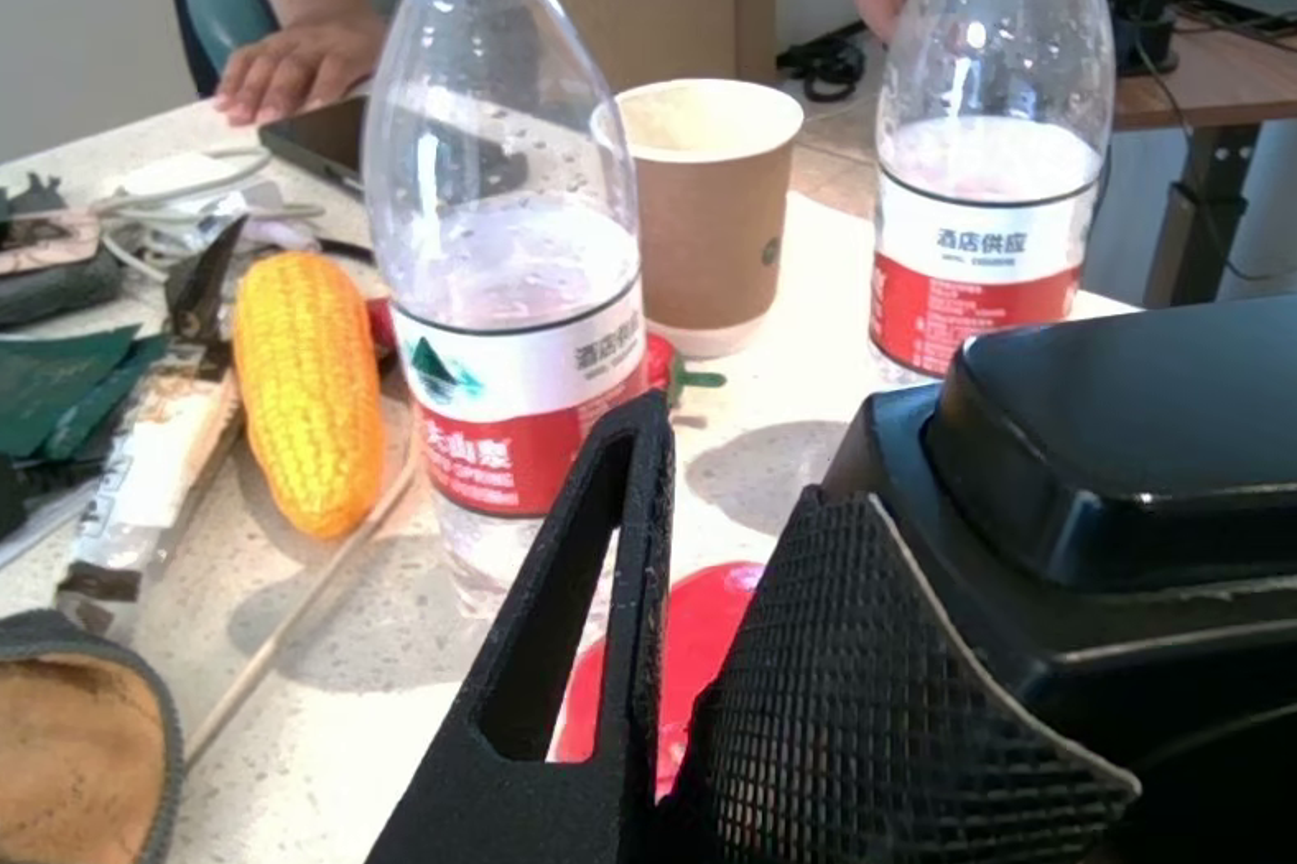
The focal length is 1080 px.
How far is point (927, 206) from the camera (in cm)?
30.0
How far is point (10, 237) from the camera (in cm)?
48.6
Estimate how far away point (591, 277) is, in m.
0.24
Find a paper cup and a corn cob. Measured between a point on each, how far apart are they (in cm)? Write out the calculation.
Paper cup: at (706, 209), depth ≈ 39.7 cm
Corn cob: at (305, 385), depth ≈ 36.1 cm
Gap in the image plane ≈ 15.1 cm
Depth gap = 39.7 - 36.1 = 3.6 cm
Total distance = sqrt(gap in the image plane^2 + depth gap^2) = sqrt(15.1^2 + 3.6^2) = 15.5 cm
